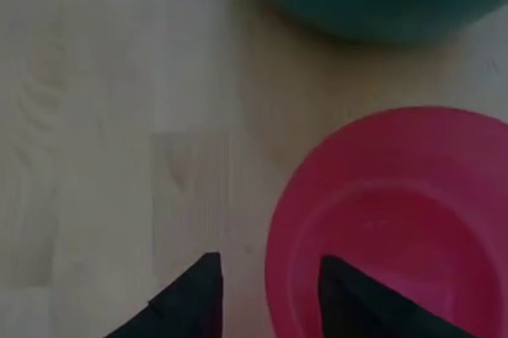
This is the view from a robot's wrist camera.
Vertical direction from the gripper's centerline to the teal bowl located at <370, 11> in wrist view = Up.
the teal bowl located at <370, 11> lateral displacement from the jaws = 1.8 in right.
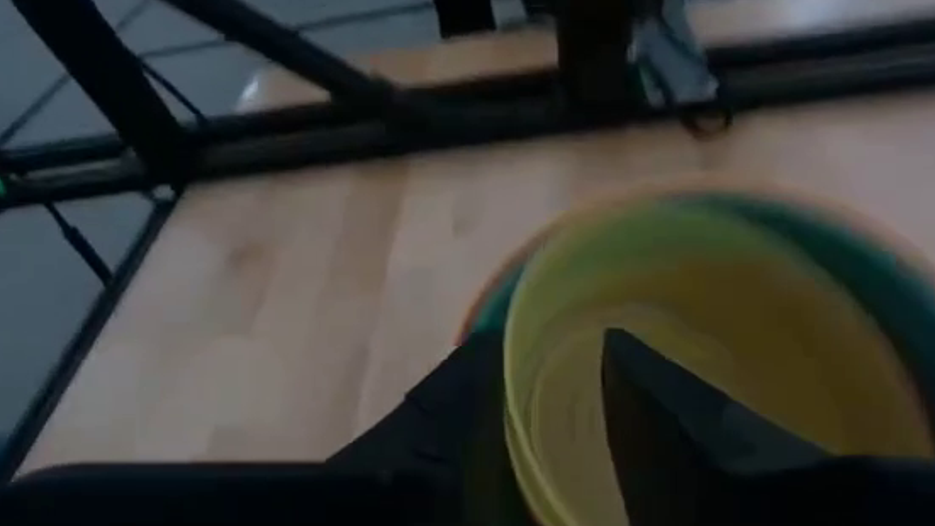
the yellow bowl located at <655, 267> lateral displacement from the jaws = 1.8 in right.
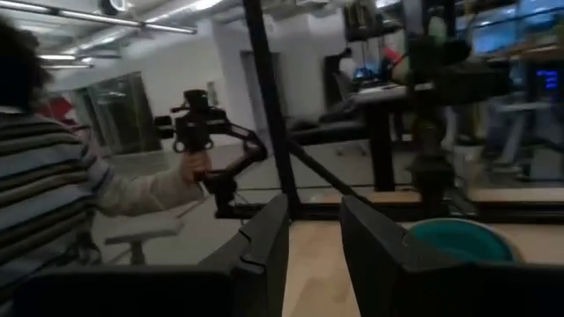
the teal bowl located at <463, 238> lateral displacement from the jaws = 10.5 in right.
